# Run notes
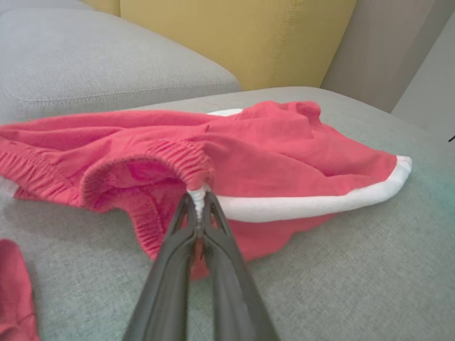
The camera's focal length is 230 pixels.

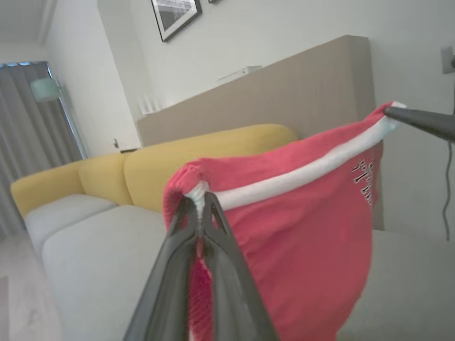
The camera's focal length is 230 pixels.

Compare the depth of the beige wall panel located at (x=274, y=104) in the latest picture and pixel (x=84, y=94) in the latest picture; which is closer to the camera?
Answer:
The beige wall panel located at (x=274, y=104) in the latest picture
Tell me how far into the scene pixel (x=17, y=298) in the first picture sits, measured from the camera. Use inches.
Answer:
3.6 inches
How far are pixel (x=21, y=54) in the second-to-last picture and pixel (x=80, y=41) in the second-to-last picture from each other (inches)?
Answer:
5.6 inches
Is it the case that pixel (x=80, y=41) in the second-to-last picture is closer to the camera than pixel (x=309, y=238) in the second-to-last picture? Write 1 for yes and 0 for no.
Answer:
0
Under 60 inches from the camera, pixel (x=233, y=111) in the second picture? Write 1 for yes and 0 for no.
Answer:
1
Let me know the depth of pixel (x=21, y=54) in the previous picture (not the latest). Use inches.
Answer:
18.0 inches
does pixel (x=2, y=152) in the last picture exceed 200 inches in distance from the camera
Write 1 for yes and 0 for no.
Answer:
0
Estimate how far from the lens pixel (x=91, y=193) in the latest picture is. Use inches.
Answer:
84.0 inches
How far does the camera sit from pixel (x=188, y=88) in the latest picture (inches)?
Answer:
66.2 inches
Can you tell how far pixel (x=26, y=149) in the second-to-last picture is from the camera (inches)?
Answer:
5.1 inches
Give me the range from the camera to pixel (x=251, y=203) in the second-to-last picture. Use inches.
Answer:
5.2 inches
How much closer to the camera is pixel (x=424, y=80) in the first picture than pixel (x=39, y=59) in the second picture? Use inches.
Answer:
72.5 inches
